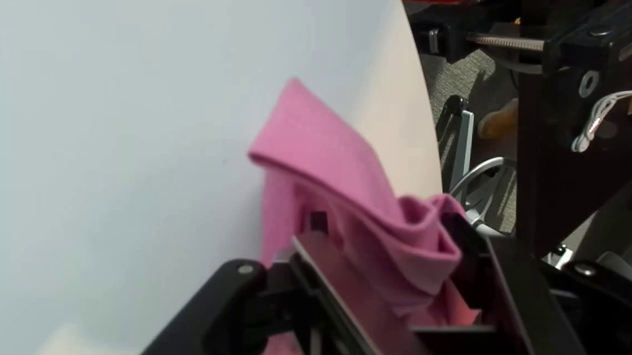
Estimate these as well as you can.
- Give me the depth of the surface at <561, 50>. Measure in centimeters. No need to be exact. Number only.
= 21
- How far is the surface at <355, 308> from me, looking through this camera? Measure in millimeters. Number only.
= 89
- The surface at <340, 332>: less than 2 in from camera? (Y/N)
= N
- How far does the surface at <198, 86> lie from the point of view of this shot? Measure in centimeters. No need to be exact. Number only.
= 17
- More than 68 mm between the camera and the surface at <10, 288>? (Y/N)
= Y
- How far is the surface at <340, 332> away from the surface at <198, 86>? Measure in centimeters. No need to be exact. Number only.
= 12
